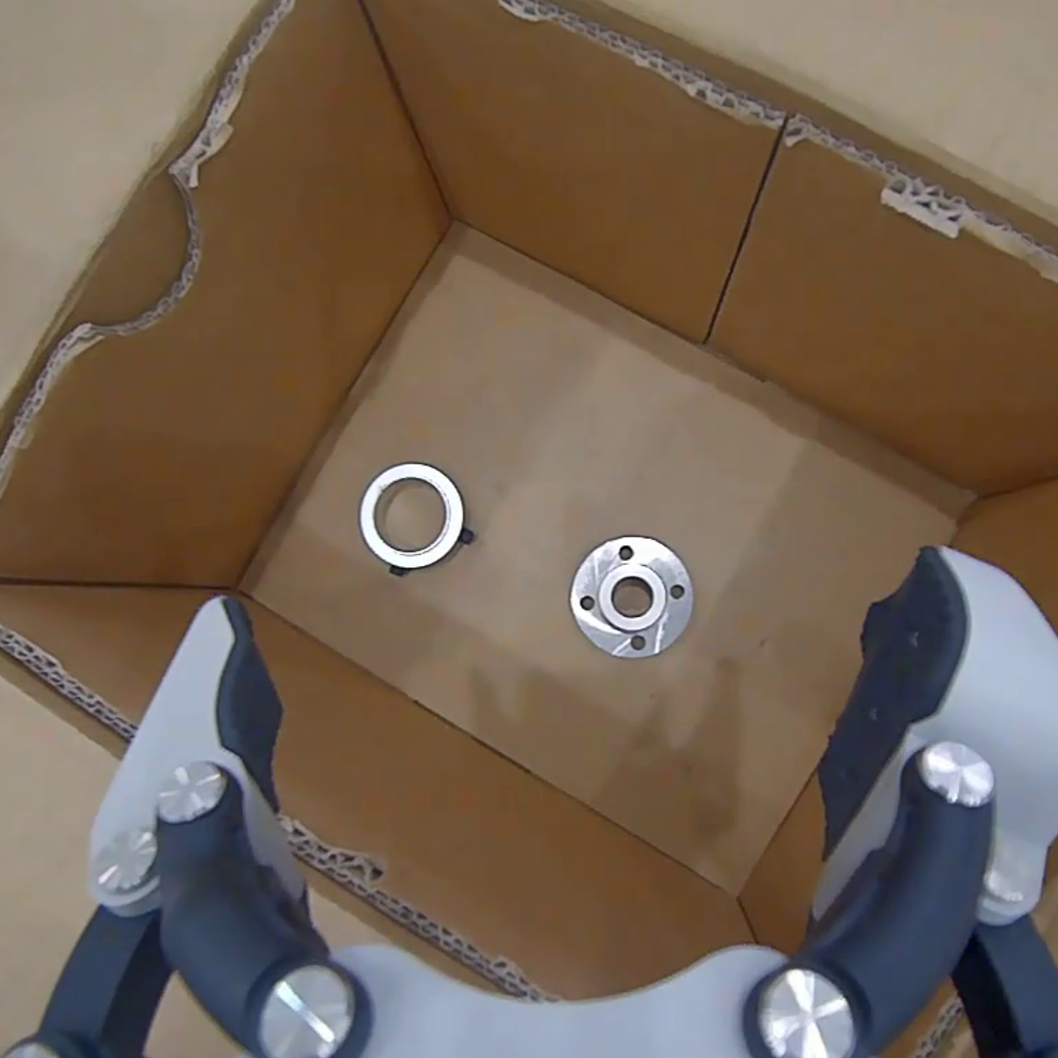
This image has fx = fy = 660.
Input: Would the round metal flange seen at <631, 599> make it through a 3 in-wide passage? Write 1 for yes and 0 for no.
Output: 1
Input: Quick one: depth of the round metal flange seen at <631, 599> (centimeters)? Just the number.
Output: 31.4
